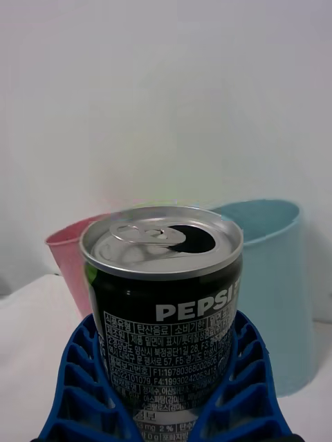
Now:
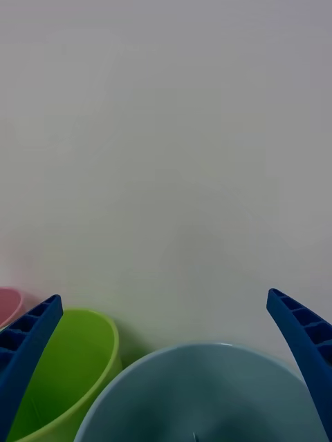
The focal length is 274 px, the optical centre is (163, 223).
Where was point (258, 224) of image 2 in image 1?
[258, 131]
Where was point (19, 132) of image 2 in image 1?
[116, 110]
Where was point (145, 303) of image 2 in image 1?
[201, 199]
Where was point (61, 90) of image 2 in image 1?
[142, 79]
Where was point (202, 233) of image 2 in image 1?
[229, 144]
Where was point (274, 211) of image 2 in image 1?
[266, 122]
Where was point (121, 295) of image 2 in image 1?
[186, 199]
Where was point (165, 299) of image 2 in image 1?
[213, 192]
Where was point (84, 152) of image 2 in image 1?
[158, 113]
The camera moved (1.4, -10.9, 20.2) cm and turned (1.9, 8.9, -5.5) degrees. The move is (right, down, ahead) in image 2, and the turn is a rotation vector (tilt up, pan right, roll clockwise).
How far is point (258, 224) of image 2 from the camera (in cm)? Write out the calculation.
In image 1: (258, 131)
Lens distortion: small
Corrected for the turn = (258, 131) rotated by (-1.9, -8.9, 5.5) degrees = (219, 152)
Shift in y = 152 - 224 = -72 px
Pixels from centre = 152 - 223 = -71 px
Depth = (focal length * move down - pixels from centre * move ahead) / shift = (274 * (-10.9) - (-71) * 20.2) / (-72) = (-2986.6 - (-1434.2)) / (-72) = -1552.4 / (-72) = 21.6 cm
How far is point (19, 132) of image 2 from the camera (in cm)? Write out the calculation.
In image 1: (116, 110)
Lens distortion: small
Corrected for the turn = (116, 110) rotated by (-1.9, -8.9, 5.5) degrees = (83, 110)
Shift in x = 83 - 19 = 64 px
Pixels from centre = 83 - 163 = -80 px
Depth = (focal length * move right - pixels from centre * move ahead) / shift = (274 * 1.4 - (-80) * 20.2) / 64 = (383.6 - (-1616)) / 64 = 1999.6 / 64 = 31.2 cm
